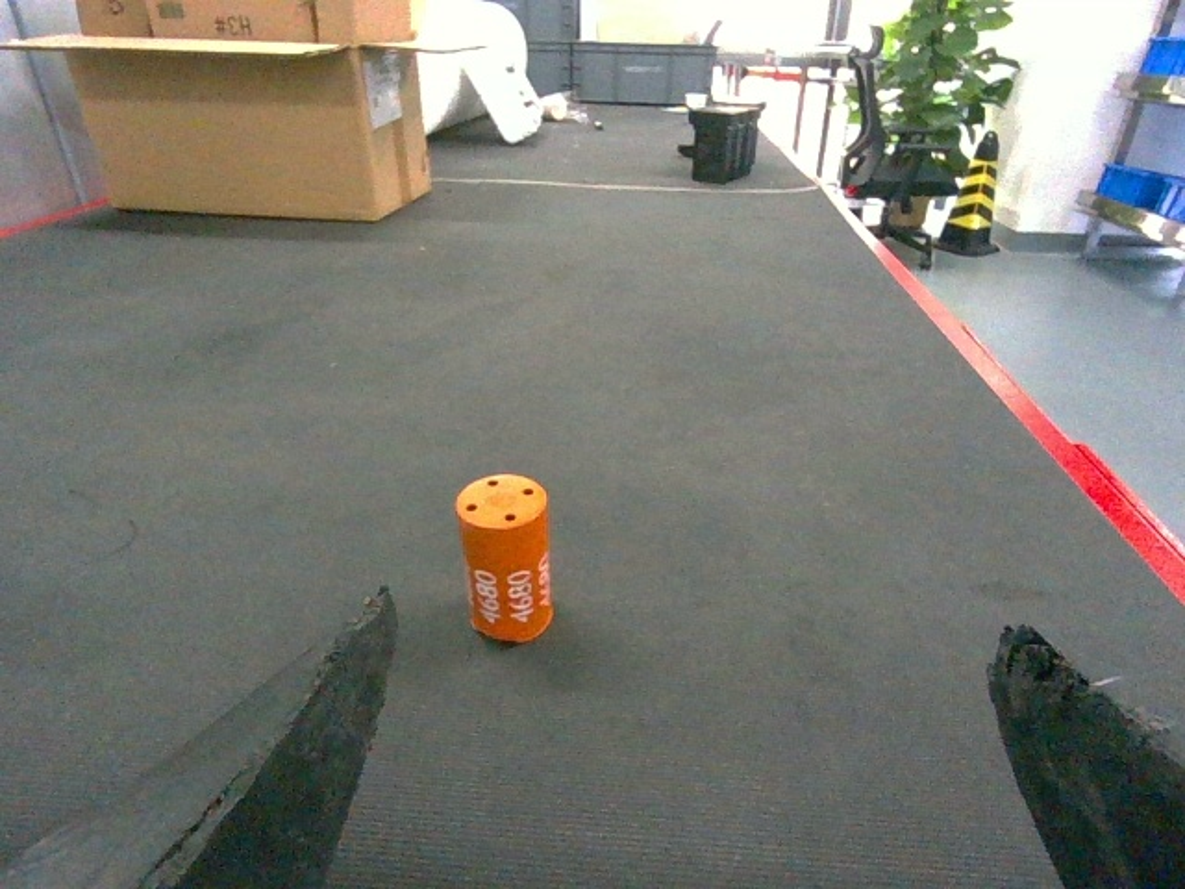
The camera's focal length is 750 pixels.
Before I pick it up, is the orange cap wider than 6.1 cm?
No.

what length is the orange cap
8.6 cm.

